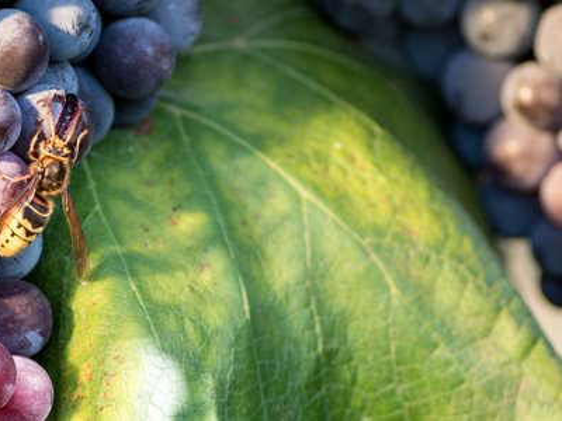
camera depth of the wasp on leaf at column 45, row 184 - 29 cm.
